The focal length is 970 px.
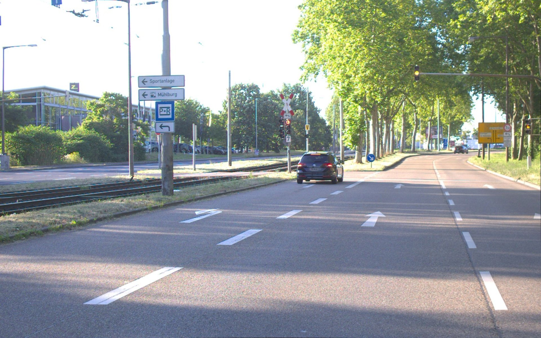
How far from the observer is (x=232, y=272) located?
1188 cm

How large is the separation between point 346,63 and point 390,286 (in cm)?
6453

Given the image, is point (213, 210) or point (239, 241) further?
point (213, 210)

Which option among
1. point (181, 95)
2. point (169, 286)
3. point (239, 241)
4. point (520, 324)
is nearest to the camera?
point (520, 324)

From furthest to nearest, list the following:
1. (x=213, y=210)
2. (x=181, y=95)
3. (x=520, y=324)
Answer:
(x=181, y=95), (x=213, y=210), (x=520, y=324)

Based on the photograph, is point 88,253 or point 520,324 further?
point 88,253

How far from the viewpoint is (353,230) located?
59.7ft

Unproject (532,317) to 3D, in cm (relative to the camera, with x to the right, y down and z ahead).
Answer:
(241, 137, 880)

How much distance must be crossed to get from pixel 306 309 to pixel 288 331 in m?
1.24

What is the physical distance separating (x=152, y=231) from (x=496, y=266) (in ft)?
22.9

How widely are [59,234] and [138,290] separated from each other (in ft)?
22.6

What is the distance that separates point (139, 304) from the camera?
9448mm

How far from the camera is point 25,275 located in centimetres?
1131

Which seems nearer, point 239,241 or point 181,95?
point 239,241

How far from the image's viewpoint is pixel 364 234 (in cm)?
1749

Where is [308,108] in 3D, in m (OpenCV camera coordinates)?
(2.20, -3.17, 53.82)

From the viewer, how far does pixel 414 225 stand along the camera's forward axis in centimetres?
1953

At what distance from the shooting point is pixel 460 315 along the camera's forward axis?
894 cm

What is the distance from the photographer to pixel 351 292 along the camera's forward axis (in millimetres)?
10246

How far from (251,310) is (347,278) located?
2.55 meters

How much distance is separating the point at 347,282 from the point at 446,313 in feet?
7.22

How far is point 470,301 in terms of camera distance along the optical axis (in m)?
9.77

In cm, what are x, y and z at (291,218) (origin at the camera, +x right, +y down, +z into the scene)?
(50, 115, 2109)
